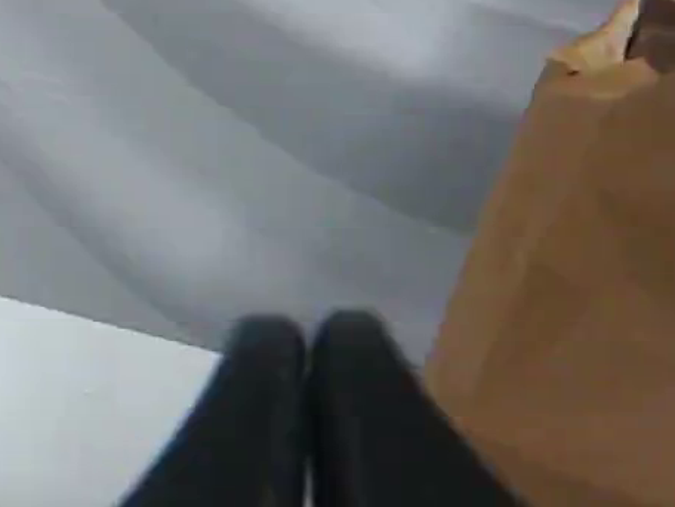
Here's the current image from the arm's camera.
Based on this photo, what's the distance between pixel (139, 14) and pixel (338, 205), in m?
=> 0.271
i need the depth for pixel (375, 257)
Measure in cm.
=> 134.2
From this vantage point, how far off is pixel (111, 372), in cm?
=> 65.0
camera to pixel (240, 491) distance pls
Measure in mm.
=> 87
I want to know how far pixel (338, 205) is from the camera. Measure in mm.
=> 1317
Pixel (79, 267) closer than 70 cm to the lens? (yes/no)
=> No
